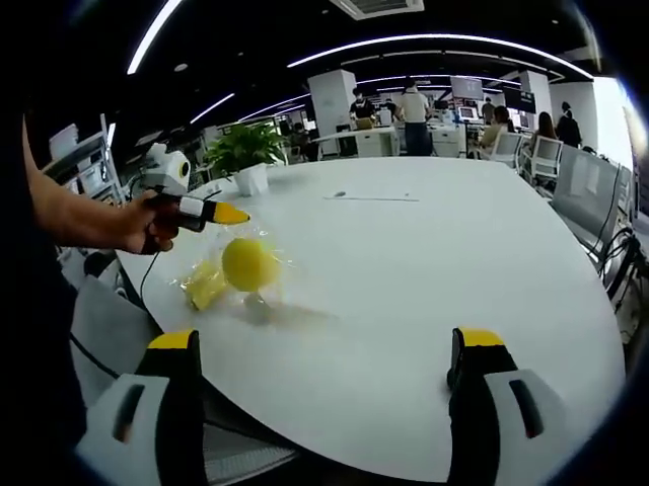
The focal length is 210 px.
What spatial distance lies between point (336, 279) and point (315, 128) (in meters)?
6.183

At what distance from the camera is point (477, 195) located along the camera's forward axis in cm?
49.2

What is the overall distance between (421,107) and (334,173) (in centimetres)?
214.4

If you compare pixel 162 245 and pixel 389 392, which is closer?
pixel 389 392

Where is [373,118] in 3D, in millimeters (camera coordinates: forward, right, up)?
(3875, 991, 2512)

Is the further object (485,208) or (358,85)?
(358,85)

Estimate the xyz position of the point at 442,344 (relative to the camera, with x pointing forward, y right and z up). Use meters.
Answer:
(0.198, 0.134, -0.122)

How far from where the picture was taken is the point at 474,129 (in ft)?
9.623

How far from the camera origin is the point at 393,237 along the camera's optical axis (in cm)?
40.5

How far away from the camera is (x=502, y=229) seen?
34.1 centimetres

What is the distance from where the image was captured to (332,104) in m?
4.943

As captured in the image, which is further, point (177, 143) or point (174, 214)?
point (177, 143)

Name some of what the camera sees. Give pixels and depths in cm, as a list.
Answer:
- tabletop [425,273]: 30.4 cm

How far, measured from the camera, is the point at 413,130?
232.4 centimetres

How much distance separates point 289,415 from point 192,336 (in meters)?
0.154

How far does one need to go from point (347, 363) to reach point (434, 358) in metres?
0.099

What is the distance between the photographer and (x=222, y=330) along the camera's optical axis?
28.0 centimetres

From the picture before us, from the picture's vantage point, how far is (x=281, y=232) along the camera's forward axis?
524 mm
